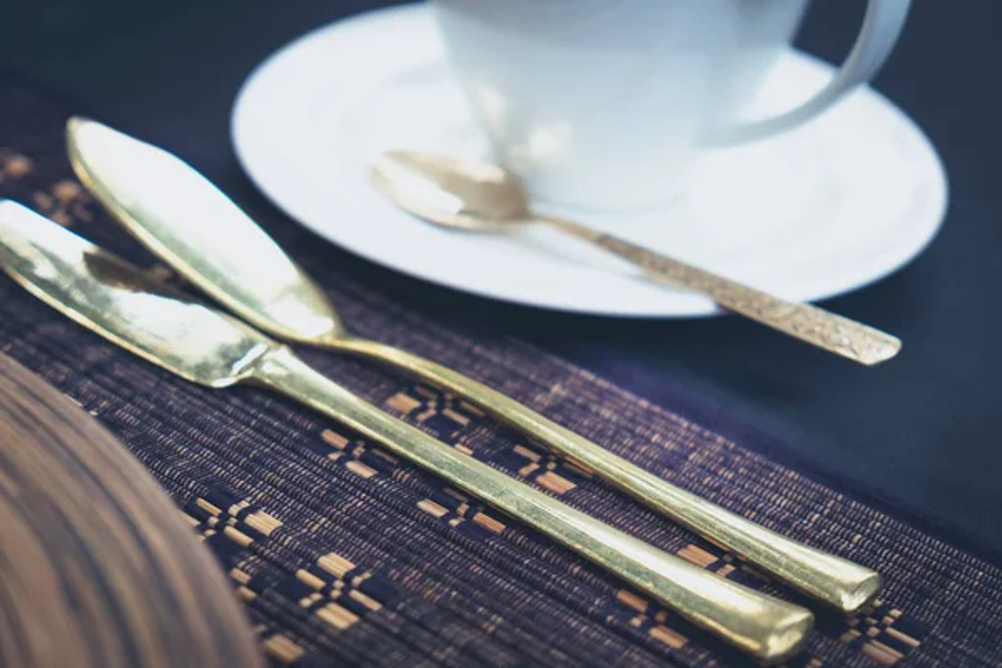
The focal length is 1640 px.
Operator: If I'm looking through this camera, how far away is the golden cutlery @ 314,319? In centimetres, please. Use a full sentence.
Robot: The estimated depth of the golden cutlery @ 314,319 from the camera is 32.5 centimetres.
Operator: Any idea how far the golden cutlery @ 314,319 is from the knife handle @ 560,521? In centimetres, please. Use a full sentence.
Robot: The segment joining the golden cutlery @ 314,319 and the knife handle @ 560,521 has a length of 7.4 centimetres.
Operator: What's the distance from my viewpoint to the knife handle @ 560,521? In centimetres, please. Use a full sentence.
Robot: Relative to the camera, the knife handle @ 560,521 sits at a depth of 27.9 centimetres.
